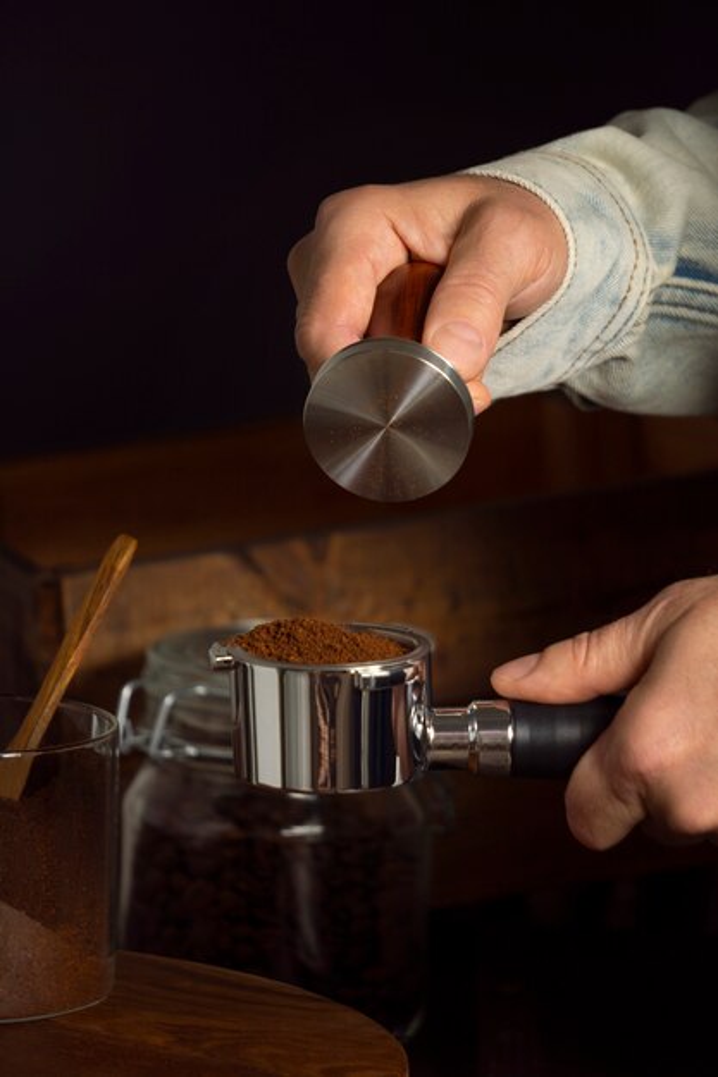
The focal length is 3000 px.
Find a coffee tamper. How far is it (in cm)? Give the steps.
Position in the image: (391, 401)
Opposite edges: (379, 499), (408, 262)
Size in the image = sqrt((408 - 379)^2 + (499 - 262)^2) = 239 px
Physical size ≈ 7.6 cm
Distance = focal length * physical size / size in the image = 3000 * 7.6 / 239 = 95.4 cm
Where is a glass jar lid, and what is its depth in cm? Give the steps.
Position in the image: (181, 699)
Opposite edges: (162, 757), (205, 627)
Size in the image = sqrt((205 - 162)^2 + (757 - 627)^2) = 137 px
Physical size ≈ 5.8 cm
Distance = focal length * physical size / size in the image = 3000 * 5.8 / 137 = 127.0 cm
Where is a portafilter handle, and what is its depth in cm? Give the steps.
Position in the image: (517, 735)
Opposite edges: (426, 744), (610, 723)
Size in the image = sqrt((610 - 426)^2 + (744 - 723)^2) = 185 px
Physical size ≈ 6.2 cm
Distance = focal length * physical size / size in the image = 3000 * 6.2 / 185 = 100.5 cm
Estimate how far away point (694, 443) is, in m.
1.619
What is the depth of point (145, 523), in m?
1.616
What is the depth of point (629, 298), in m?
1.206
